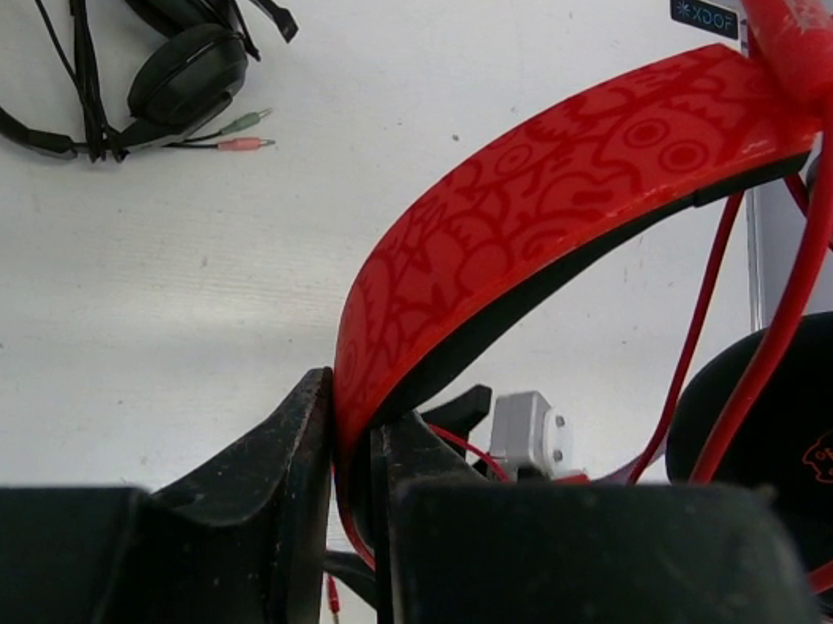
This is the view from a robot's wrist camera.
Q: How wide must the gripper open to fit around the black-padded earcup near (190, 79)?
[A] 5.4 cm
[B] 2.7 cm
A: A
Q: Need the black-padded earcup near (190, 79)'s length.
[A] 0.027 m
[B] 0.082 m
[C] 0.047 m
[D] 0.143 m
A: B
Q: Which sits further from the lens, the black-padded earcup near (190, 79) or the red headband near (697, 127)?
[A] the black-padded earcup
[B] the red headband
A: A
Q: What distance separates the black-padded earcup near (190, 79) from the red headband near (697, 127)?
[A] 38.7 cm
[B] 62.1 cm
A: A
